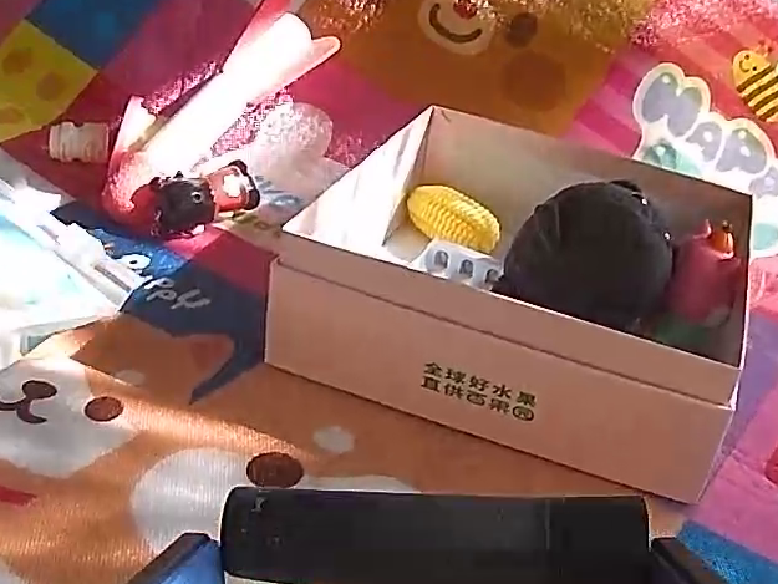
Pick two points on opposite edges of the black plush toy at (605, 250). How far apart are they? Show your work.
Physical size ≈ 7.2 cm
Opposite edges: (523, 226), (671, 270)
Size in the image = sqrt((671 - 523)^2 + (270 - 226)^2) = 154 px
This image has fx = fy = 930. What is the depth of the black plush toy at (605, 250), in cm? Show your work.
Depth = focal length * physical size / size in the image = 930 * 7.2 / 154 = 43.5 cm
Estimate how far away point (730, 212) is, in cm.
50.2
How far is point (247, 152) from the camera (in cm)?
59.1
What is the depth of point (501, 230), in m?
0.55
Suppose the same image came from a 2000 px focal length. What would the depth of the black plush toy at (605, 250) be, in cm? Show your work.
Depth = focal length * physical size / size in the image = 2000 * 7.2 / 154 = 93.5 cm
